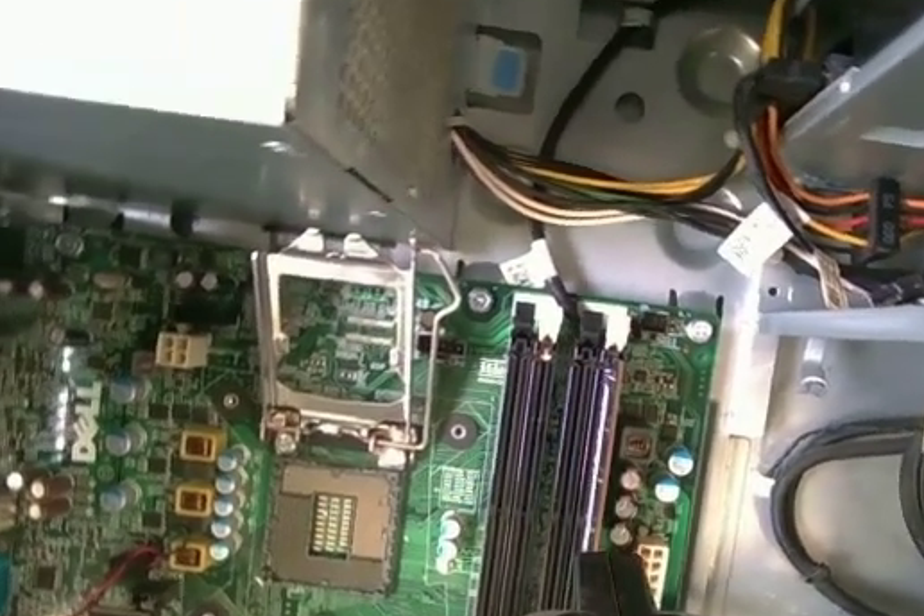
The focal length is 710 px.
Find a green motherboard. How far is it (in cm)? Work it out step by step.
Position in the image: (278, 548)
Endpoints: (13, 505), (695, 505)
Size in pixels = 695 - 13 = 682 px
Physical size ≈ 22.6 cm
Distance = focal length × physical size / size in pixels = 710 × 22.6 / 682 = 23.5 cm
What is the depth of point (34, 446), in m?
0.230
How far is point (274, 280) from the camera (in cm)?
20.8
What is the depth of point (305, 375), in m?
0.230
